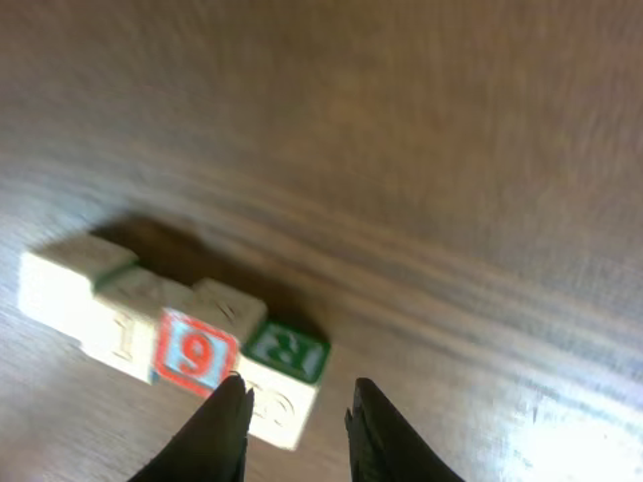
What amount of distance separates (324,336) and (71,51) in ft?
0.476

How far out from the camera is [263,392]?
145 millimetres

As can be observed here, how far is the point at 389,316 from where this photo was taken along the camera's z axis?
160 millimetres

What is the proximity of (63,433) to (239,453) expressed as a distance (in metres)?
0.186

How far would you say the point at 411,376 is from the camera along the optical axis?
16.5cm

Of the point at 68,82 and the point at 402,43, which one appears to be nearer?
the point at 402,43

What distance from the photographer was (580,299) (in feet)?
0.474

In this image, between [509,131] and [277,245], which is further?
[277,245]

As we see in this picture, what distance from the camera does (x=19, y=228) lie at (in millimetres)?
187

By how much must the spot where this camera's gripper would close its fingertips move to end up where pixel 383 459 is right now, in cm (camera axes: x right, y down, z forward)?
(1.5, -0.3, -3.1)

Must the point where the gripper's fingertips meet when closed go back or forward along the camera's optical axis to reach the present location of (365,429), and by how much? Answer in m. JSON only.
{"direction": "back", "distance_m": 0.018}

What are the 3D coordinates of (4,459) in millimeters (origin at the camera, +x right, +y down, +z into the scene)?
(-181, 126, 237)

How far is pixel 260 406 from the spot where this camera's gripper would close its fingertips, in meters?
0.058

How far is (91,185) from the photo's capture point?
0.172 meters

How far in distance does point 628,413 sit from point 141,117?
0.201 metres

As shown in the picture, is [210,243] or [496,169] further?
[210,243]

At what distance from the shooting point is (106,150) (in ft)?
0.545

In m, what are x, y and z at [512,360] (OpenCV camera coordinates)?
(0.066, 0.042, 0.155)

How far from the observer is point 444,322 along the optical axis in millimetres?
156

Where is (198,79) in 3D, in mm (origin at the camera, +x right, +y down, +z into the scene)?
(-43, -57, 150)

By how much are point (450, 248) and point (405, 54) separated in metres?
0.064

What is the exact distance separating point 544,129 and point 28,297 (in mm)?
186

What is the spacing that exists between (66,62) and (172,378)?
125mm

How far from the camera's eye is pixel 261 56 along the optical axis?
0.144m

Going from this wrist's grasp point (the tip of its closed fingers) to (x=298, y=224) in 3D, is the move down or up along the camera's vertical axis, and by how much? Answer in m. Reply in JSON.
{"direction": "up", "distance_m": 0.041}
